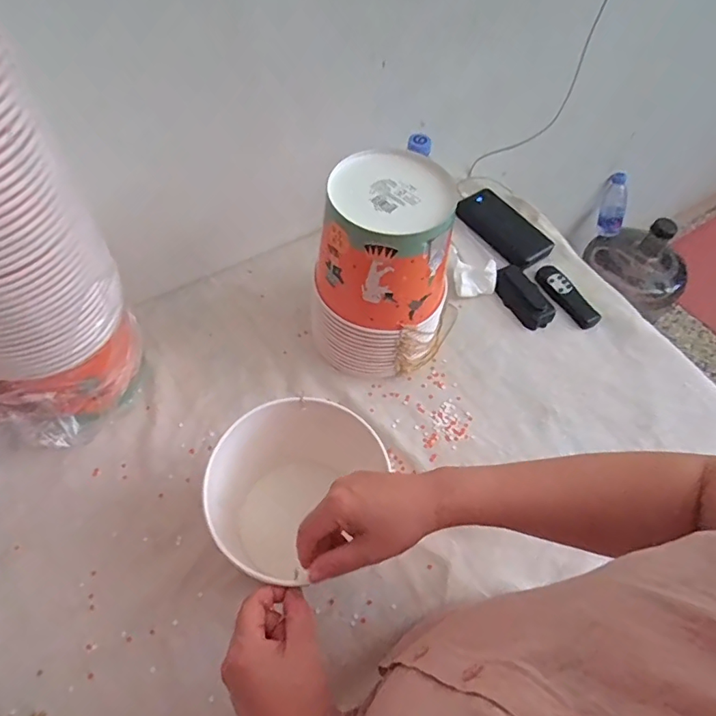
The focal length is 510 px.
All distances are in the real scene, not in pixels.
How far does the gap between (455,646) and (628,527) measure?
15.1cm

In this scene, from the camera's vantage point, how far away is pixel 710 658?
203 millimetres

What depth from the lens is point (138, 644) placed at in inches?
18.93

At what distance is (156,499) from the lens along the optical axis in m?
0.557

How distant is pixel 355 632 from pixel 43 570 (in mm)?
320

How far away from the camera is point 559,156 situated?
1304mm

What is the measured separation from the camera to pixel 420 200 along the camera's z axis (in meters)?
0.515

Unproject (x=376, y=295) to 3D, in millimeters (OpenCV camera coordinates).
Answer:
(20, -66, 533)

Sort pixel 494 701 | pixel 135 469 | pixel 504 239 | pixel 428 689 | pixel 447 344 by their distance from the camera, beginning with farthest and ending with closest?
pixel 504 239 → pixel 447 344 → pixel 135 469 → pixel 428 689 → pixel 494 701

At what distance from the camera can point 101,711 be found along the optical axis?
0.453 meters

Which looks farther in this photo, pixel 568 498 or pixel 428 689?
pixel 568 498

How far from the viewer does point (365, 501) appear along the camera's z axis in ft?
1.253

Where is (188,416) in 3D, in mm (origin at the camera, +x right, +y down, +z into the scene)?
(-205, 71, 613)

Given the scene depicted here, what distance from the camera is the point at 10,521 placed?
1.751 feet

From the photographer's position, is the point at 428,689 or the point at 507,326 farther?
the point at 507,326

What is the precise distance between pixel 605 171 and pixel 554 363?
0.838 meters

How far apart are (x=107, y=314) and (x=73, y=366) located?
0.195 feet

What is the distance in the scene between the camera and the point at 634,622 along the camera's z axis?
0.231 metres

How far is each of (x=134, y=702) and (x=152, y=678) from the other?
0.074ft

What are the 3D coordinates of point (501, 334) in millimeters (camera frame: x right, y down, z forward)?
(203, -33, 715)

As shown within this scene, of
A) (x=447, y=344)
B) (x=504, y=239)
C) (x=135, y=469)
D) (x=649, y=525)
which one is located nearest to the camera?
(x=649, y=525)

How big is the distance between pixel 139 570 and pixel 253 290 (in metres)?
0.387

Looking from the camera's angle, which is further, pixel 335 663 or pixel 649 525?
pixel 335 663
